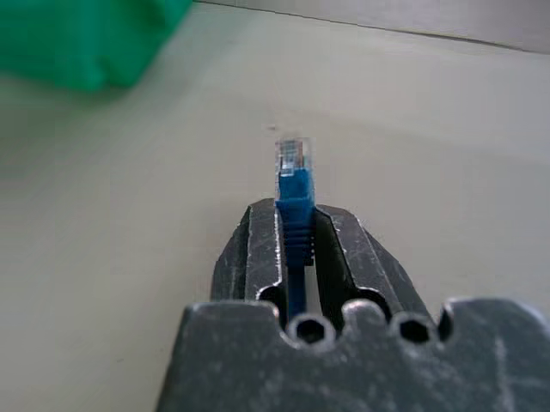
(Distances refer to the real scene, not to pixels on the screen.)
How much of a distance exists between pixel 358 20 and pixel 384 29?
1.6 cm

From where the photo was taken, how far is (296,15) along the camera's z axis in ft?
0.640

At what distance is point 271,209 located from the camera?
0.293ft

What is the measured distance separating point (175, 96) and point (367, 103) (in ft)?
0.294

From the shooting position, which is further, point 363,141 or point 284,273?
point 363,141

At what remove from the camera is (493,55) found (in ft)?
0.529

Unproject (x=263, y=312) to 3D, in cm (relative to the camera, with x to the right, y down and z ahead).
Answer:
(-0.1, 1.8, 5.5)

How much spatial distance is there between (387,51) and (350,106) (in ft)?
0.158

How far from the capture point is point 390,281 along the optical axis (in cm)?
6.5

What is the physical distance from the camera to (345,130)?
14.1 centimetres

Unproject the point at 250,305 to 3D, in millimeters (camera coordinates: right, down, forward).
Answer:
(-3, 17, 56)

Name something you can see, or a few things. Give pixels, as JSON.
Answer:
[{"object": "blue cable", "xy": [295, 198]}]

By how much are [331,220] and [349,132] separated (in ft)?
0.219

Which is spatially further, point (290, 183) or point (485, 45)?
point (485, 45)

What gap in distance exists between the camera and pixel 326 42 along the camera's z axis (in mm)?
180

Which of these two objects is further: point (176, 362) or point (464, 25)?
point (464, 25)

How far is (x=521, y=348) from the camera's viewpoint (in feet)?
0.161

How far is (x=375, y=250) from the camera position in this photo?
7.2cm
